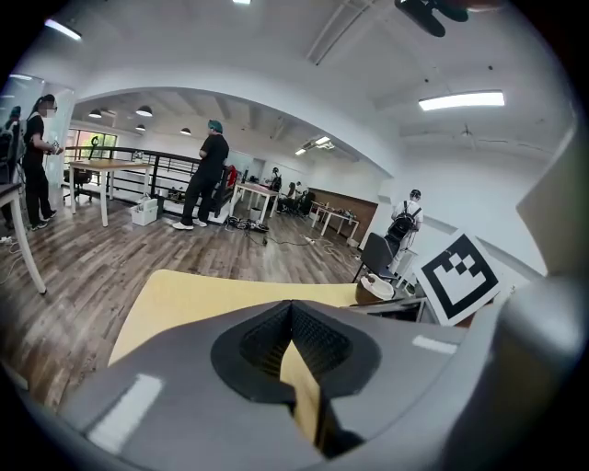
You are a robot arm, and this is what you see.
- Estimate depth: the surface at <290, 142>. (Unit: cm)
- 514.5 cm
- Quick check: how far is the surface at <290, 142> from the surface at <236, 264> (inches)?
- 218.2 in
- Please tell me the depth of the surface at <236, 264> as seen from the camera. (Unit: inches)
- 58.8 in
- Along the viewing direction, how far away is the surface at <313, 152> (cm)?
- 540.3 cm
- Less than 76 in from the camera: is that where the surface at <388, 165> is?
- Nope
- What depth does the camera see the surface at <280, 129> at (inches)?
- 171.3 in
